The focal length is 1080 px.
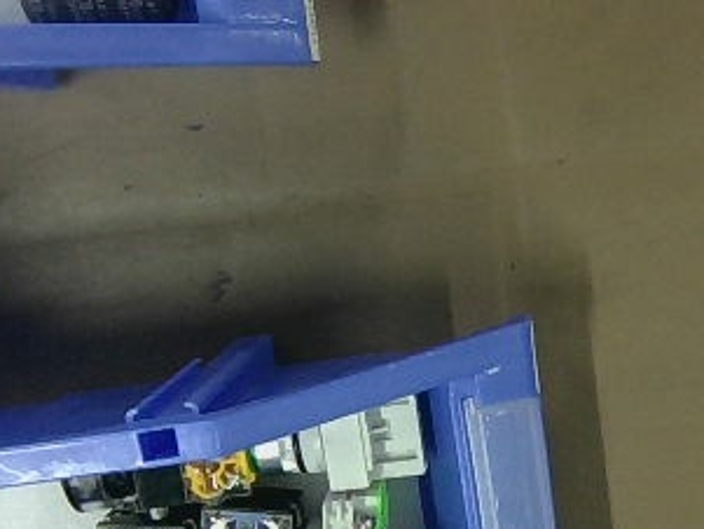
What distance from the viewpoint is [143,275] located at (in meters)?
0.43

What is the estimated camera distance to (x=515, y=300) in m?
0.41

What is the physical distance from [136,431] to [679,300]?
0.22m

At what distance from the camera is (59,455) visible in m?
0.30

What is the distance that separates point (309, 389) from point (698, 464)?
0.622ft

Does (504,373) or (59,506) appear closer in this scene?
(504,373)

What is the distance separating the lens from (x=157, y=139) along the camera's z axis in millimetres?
422

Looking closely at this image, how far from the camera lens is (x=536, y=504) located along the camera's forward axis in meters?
0.37

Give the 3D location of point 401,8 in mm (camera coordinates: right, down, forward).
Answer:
(19, -93, 406)

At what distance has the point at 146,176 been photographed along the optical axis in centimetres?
42.4

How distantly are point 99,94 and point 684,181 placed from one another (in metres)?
0.22

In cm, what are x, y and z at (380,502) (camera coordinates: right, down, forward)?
(0.9, 8.4, 37.9)

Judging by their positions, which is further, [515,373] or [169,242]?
[169,242]

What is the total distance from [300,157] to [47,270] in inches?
4.16

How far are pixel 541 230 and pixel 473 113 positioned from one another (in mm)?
50

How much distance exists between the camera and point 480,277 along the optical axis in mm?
416

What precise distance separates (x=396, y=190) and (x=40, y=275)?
0.14m

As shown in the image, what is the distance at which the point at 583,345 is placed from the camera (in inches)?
16.34

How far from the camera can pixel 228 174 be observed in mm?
420

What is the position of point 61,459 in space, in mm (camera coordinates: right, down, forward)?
(-77, 52, 298)
